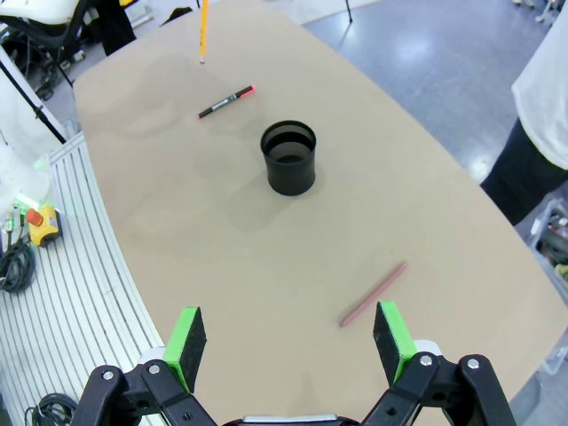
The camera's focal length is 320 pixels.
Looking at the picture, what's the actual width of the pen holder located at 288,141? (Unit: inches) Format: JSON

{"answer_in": 2.8}

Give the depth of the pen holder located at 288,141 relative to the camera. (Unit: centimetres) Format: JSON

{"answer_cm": 50.7}

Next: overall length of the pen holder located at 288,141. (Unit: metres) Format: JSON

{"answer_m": 0.122}

